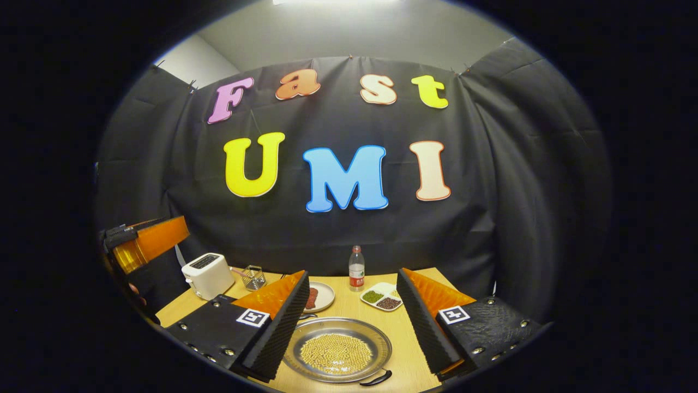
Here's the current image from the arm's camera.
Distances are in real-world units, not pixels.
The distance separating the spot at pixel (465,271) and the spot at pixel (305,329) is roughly 79.2 centimetres.
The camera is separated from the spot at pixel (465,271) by 68.6 centimetres.
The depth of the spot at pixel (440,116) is 68.6 centimetres.
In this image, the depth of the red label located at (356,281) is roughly 61.7 centimetres.
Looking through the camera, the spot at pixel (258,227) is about 72.6 centimetres away.
